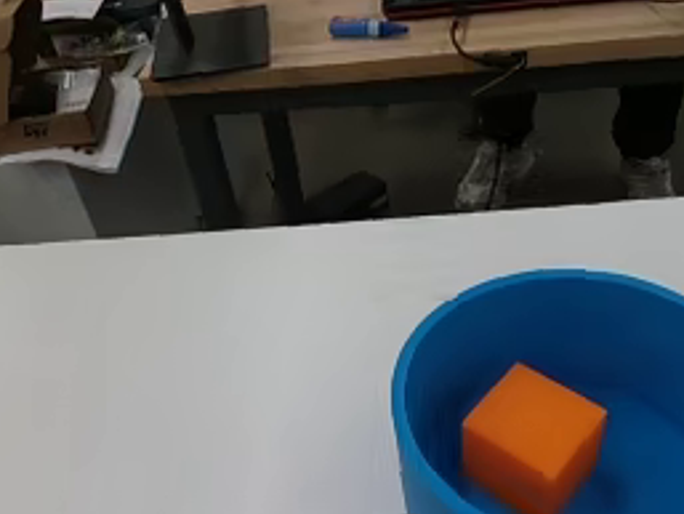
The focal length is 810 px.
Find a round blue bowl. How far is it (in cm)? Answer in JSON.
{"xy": [435, 400], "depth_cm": 43.6}
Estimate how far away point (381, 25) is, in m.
1.122
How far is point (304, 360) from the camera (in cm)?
53.8
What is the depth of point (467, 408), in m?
0.462
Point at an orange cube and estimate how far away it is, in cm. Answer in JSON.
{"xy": [533, 438], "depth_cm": 40.6}
